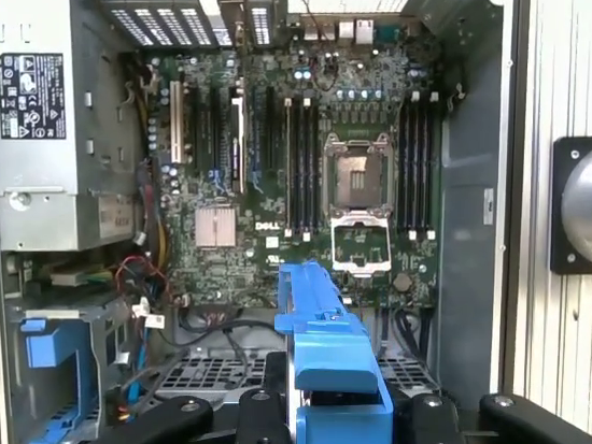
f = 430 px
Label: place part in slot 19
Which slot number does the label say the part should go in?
Slot 19
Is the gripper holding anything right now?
Yes, it seems to be holding a blue plastic part.
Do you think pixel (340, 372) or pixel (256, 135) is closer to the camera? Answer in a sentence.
Between pixel (340, 372) and pixel (256, 135), the lens is nearest to pixel (340, 372).
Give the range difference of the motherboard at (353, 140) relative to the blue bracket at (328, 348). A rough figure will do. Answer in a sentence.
With the blue bracket at (328, 348) set to zero depth, the motherboard at (353, 140) sits at 36 centimetres.
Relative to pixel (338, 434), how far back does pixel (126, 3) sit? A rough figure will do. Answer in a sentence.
Compared with pixel (338, 434), pixel (126, 3) is farther from the lens by 26 centimetres.
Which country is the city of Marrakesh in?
Morocco
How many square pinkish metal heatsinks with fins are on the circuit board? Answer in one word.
One
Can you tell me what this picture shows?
It shows a robot gripper's view into an open desktop computer case, with a green circuit board, cables and metal panels inside.
